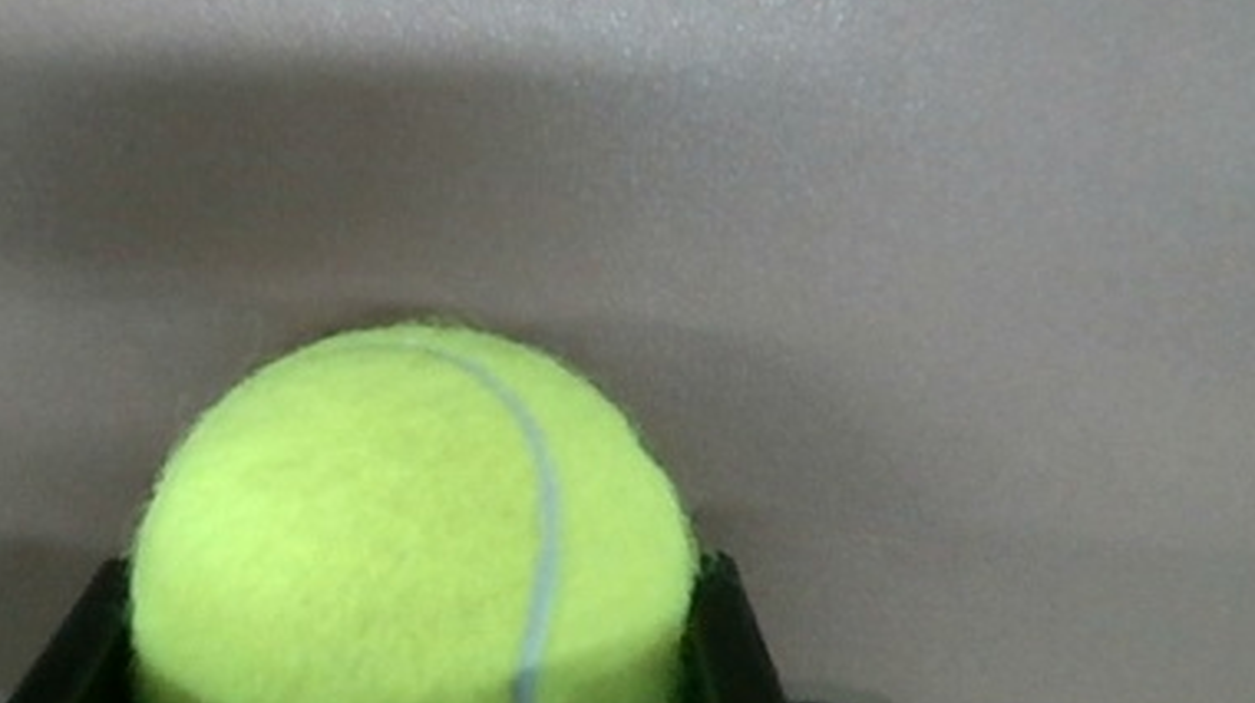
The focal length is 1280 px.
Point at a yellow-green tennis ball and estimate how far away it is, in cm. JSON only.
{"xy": [411, 585], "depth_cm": 12.7}
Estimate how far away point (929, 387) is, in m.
0.18
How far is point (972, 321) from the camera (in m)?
0.18
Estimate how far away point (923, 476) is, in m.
0.18
